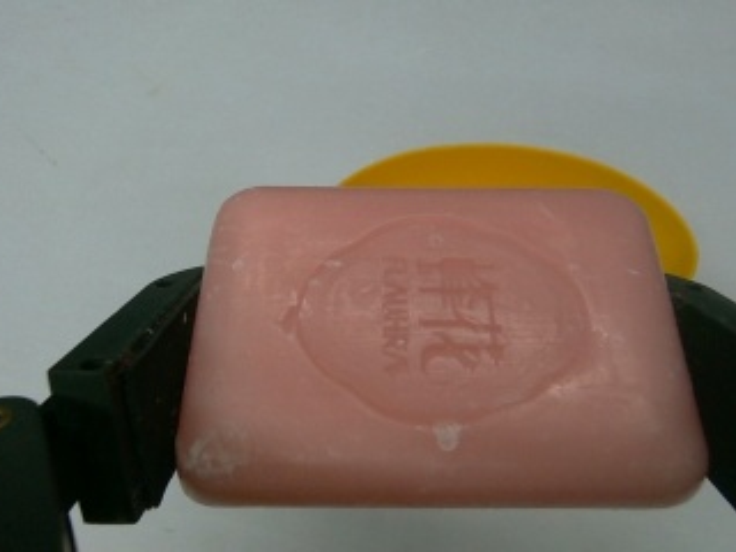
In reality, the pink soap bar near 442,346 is forty-eight millimetres wide.
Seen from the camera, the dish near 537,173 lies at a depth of one hundred eighty-four millimetres.
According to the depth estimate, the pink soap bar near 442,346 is seventy-three millimetres from the camera.
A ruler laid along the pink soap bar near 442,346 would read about seventy-three millimetres.
